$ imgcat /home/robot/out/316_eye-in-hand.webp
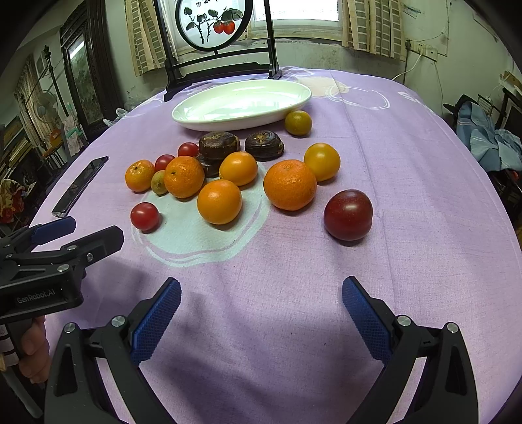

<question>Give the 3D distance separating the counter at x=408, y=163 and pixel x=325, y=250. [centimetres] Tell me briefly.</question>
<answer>Straight line: 17.8 cm.</answer>
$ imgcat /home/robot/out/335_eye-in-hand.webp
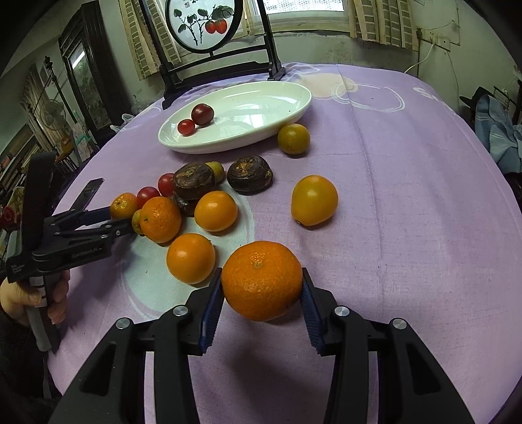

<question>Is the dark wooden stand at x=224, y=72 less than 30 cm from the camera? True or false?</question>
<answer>false</answer>
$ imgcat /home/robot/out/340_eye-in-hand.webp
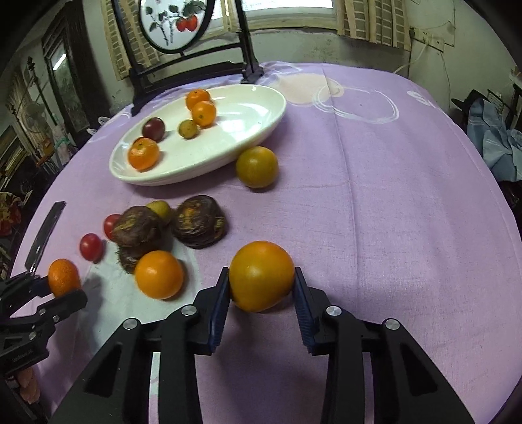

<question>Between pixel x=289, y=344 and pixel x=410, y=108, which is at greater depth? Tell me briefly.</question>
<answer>Pixel x=410, y=108 is farther.</answer>
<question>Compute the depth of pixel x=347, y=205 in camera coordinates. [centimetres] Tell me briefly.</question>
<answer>Approximately 15.8 cm.</answer>
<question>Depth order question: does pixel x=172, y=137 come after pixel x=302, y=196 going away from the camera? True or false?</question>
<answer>true</answer>
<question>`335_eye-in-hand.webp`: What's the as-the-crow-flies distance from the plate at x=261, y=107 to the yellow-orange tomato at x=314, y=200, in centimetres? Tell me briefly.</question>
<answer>Roughly 25.0 cm.</answer>
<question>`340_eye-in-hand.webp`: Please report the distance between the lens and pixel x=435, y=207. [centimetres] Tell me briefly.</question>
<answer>Maybe 13.8 cm.</answer>
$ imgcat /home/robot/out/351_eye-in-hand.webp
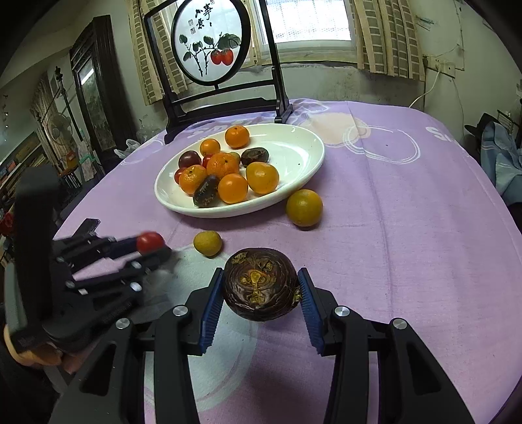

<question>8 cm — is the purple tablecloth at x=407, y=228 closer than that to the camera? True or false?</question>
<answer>false</answer>
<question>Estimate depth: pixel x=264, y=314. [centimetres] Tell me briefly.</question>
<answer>About 9.5 cm.</answer>
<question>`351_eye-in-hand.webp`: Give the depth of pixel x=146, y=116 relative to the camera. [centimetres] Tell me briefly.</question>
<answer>125.6 cm or so.</answer>
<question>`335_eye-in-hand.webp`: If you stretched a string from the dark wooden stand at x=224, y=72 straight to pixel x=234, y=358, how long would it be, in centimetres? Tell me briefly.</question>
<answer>It's about 62.3 cm.</answer>
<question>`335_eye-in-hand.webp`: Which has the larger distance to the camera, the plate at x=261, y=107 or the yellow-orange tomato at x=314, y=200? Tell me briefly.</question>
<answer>I think the plate.</answer>
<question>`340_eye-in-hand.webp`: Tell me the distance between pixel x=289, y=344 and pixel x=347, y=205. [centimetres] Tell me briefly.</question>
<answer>Approximately 11.7 cm.</answer>
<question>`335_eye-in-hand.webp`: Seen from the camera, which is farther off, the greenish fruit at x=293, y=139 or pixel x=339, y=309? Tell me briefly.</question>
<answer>The greenish fruit at x=293, y=139 sits farther back.</answer>
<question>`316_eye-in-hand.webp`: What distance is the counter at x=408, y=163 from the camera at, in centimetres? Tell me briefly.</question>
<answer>It's 20.2 cm away.</answer>
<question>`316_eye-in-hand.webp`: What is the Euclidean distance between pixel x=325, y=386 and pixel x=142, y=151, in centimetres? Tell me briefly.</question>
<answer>Somewhere around 39.1 cm.</answer>
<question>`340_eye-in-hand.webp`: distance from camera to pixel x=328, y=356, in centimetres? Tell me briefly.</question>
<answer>The depth is 9.7 cm.</answer>
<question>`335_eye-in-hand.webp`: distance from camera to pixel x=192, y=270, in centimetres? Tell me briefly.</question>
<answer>Pixel x=192, y=270 sits about 13.4 cm away.</answer>
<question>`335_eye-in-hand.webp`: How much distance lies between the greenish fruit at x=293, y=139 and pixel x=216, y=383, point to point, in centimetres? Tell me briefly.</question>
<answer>~23.5 cm</answer>
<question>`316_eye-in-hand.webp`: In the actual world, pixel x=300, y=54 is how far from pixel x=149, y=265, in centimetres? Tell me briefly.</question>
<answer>roughly 121.8 cm</answer>
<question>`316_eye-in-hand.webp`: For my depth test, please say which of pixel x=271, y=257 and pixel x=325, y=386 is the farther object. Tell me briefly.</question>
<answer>That would be pixel x=271, y=257.</answer>
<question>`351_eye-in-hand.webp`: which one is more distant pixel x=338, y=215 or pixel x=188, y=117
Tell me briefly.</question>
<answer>Pixel x=188, y=117, I'd say.</answer>
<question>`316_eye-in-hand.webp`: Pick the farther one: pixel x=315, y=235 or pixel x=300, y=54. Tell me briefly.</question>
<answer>I'd go with pixel x=300, y=54.</answer>
